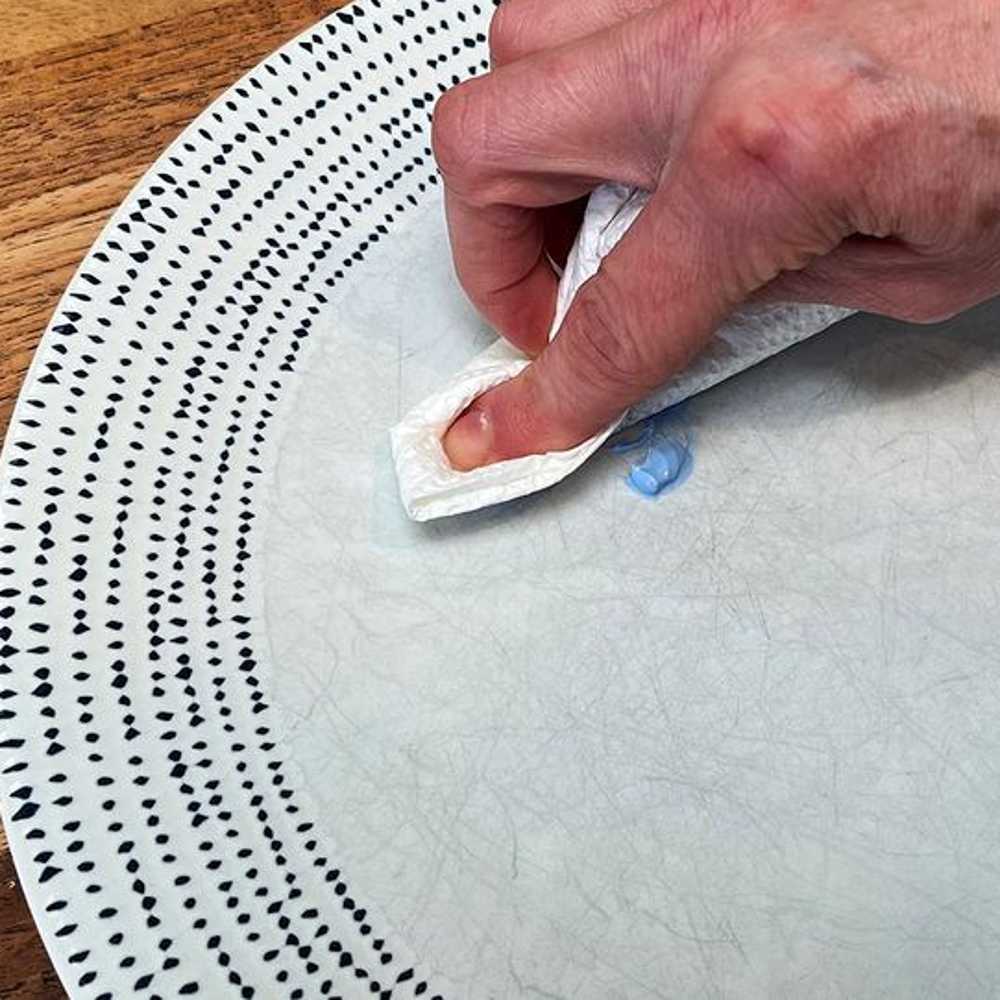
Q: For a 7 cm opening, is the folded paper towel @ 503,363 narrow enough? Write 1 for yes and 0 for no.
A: 1
